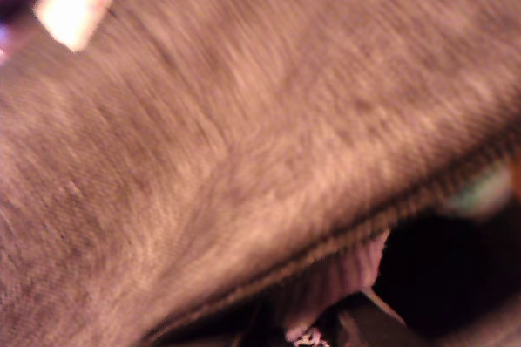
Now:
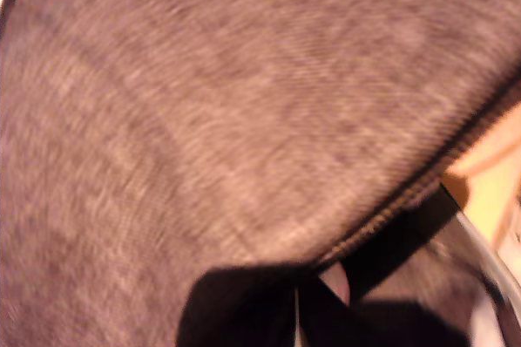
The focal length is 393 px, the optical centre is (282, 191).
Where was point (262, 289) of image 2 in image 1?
moved
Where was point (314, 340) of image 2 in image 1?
on the gripper
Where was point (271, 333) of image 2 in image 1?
on the gripper
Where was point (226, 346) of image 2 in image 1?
on the gripper
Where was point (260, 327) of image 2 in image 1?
on the gripper
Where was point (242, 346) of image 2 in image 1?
on the gripper
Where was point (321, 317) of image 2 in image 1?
on the gripper
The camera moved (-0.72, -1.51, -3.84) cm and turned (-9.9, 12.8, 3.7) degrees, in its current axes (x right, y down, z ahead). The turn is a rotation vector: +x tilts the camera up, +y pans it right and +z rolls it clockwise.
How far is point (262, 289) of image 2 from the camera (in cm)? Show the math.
Same point in image 1: it moved, so can't triangulate
Depth by eye ≈ 10.3 cm
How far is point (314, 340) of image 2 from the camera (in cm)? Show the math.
Same point in image 1: it moves with the camera, so can't triangulate
Depth by eye ≈ 9.0 cm
